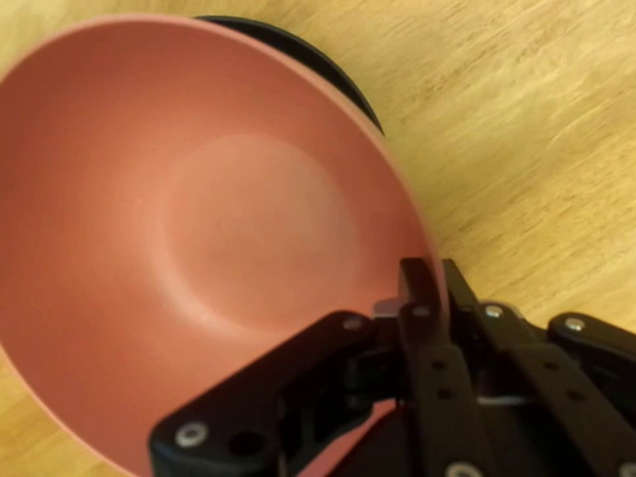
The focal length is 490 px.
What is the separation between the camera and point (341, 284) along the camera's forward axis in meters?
0.233

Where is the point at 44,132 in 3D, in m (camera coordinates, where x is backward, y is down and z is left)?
(-0.186, -0.040, 0.101)

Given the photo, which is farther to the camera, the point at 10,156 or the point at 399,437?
the point at 10,156

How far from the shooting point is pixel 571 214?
287 millimetres

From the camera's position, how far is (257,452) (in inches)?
3.39

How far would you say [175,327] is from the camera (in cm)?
24.6

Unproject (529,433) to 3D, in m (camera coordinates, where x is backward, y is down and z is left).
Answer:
(-0.086, 0.035, -0.038)

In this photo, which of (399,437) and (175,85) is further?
(175,85)

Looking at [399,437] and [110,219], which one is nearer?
[399,437]

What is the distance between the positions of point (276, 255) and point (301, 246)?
0.044 ft

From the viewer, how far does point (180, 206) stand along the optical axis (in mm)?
237

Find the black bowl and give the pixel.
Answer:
(311,61)

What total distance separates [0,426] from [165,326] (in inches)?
9.99

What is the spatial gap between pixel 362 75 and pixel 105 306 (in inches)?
7.23

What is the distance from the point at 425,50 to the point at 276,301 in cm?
16.2

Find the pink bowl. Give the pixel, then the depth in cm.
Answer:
[258,232], 23.5 cm

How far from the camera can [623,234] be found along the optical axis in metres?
0.286

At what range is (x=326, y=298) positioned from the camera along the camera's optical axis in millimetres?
238

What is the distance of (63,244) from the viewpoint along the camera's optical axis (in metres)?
0.215
